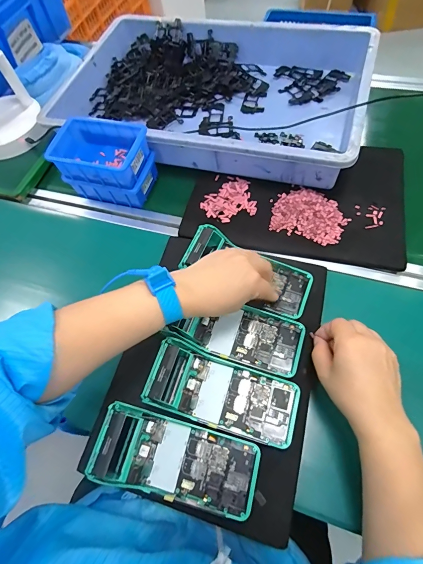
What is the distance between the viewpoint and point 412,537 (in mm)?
270

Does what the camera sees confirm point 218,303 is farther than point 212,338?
No

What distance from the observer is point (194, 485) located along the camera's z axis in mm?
345

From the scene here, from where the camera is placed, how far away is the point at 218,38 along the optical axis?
659mm

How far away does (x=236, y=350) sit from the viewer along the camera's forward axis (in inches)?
16.04

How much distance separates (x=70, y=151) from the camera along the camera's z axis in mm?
542

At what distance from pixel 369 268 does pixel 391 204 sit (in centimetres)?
12.0

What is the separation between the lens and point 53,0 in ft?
2.387

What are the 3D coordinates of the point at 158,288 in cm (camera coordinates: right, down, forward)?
(-5.4, 0.7, 32.5)

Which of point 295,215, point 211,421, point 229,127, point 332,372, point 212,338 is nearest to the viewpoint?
point 332,372

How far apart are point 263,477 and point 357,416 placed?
0.128 metres

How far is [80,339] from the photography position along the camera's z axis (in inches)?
11.84

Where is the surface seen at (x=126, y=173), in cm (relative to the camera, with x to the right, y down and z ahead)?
(-13.2, -16.9, 49.6)

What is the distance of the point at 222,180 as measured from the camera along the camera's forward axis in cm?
56.1

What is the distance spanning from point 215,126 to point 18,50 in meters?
0.482

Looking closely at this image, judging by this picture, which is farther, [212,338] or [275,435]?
[212,338]

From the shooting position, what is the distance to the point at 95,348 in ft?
1.024

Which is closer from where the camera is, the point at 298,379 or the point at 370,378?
the point at 370,378

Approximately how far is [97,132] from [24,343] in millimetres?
400

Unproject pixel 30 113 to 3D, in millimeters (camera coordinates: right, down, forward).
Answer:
(-366, -341, 645)

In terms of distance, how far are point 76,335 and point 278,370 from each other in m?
0.234

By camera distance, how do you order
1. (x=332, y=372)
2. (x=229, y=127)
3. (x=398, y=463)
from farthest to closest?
(x=229, y=127), (x=332, y=372), (x=398, y=463)

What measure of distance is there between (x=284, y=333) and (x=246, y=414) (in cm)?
11.0
